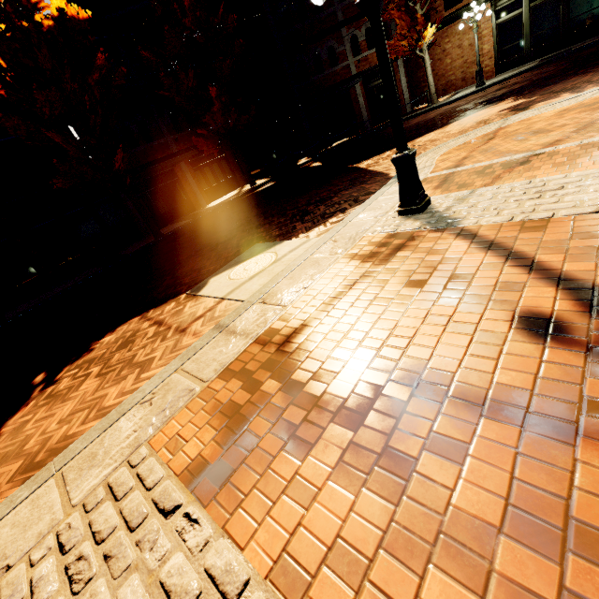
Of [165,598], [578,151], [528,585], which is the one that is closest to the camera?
[528,585]

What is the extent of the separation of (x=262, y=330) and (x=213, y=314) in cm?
157

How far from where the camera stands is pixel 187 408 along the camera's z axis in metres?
2.71

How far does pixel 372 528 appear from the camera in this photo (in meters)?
1.42

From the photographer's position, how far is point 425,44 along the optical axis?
55.2 ft

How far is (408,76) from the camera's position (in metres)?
20.3

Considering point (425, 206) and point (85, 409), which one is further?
point (425, 206)

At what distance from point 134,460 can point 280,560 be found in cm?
151

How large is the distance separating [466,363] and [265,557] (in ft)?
5.29

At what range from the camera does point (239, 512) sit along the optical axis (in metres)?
1.73

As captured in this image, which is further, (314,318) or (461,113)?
(461,113)

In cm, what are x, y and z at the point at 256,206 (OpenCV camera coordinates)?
(-171, -373, 1199)

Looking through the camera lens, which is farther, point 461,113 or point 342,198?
point 461,113

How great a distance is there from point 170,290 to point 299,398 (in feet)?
17.1

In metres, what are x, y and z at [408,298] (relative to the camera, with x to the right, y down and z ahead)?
(1.03, -0.01, 2.83)

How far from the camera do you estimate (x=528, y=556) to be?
1.16 m

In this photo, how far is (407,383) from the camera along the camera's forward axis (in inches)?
79.9

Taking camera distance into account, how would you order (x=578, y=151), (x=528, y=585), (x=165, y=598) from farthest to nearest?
(x=578, y=151) → (x=165, y=598) → (x=528, y=585)

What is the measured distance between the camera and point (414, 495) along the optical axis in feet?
4.82

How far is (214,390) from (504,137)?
297 inches

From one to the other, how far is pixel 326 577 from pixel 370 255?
128 inches

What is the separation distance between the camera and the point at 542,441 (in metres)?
1.46

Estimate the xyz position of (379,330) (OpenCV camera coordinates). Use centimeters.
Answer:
(69, 27, 259)
